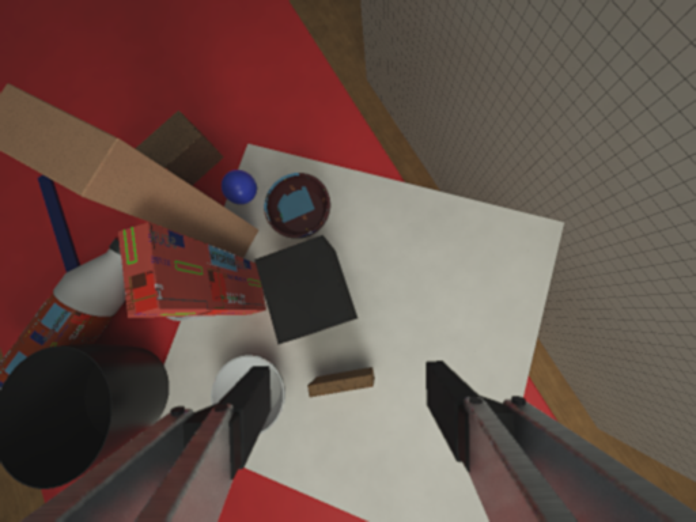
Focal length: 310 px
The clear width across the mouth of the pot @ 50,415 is 12.5 cm.
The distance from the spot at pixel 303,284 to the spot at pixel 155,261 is 12.7 cm.
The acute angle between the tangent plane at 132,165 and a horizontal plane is 90 deg.
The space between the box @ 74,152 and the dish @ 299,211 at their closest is 2.0 cm.
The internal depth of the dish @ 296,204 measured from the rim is 2.3 cm.
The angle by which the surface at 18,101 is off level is 0 deg.
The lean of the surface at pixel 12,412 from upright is 3 deg.
